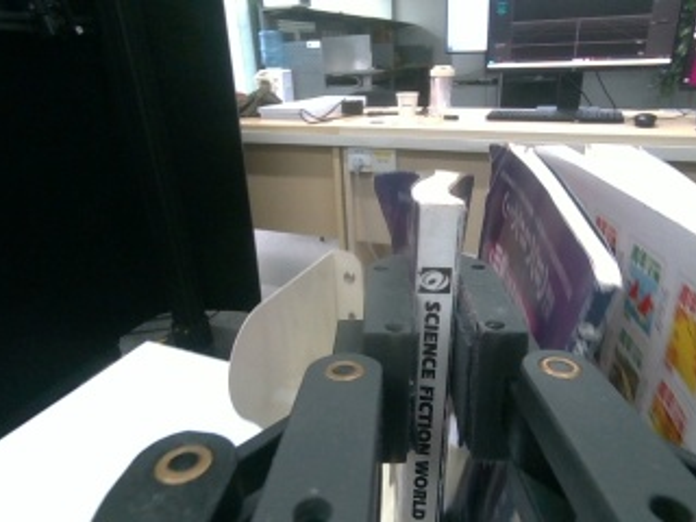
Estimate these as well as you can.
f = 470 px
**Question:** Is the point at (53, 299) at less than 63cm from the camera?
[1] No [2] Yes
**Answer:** [1] No

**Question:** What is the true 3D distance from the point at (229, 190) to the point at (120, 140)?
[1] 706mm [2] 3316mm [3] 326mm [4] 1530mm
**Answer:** [3] 326mm

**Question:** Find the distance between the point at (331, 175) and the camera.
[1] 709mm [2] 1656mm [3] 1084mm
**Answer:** [2] 1656mm

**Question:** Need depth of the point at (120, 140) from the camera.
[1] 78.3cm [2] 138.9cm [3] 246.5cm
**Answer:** [2] 138.9cm

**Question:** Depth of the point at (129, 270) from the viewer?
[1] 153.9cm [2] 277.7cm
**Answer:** [1] 153.9cm

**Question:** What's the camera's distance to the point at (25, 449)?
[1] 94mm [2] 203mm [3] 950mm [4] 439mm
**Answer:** [4] 439mm

